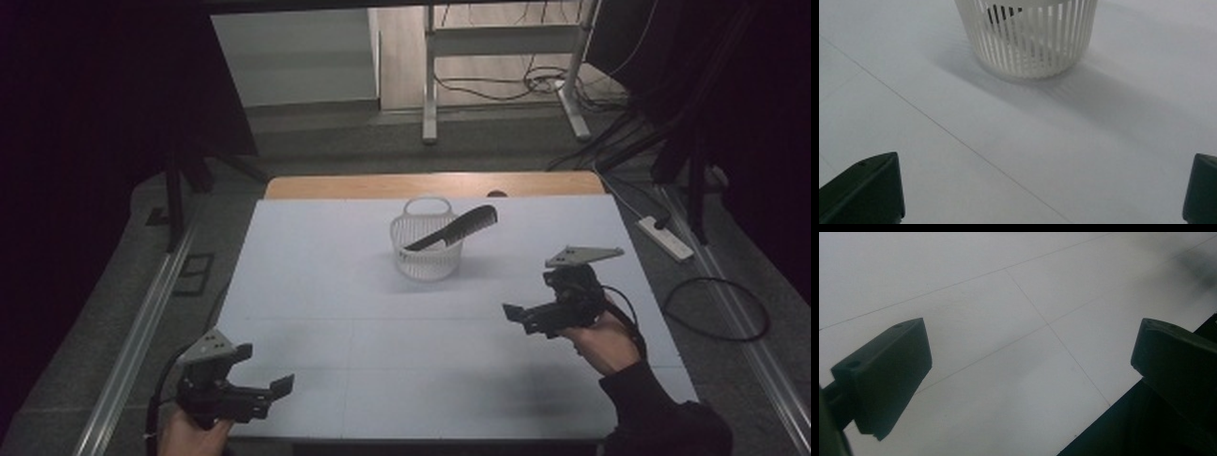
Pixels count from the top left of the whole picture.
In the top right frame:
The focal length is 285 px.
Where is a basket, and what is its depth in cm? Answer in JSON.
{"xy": [1027, 31], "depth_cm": 22.6}
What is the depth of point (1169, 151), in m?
0.225
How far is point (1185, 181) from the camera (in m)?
0.211
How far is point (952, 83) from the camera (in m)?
0.293
